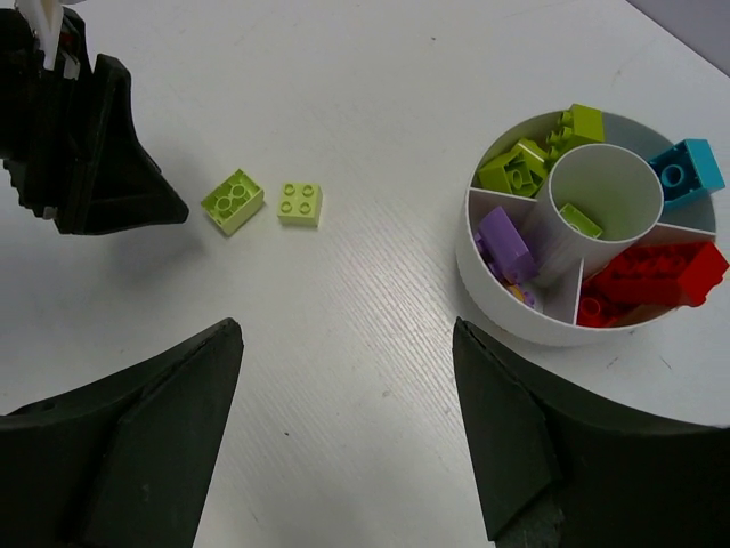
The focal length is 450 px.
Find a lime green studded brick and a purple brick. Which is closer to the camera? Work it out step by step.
Lime green studded brick: pixel (234, 202), depth: about 38.1 cm
Purple brick: pixel (503, 242), depth: about 25.1 cm
Comparison: 25.1 < 38.1
Closer: purple brick
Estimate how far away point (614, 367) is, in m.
0.332
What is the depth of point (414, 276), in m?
0.365
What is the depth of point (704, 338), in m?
0.333
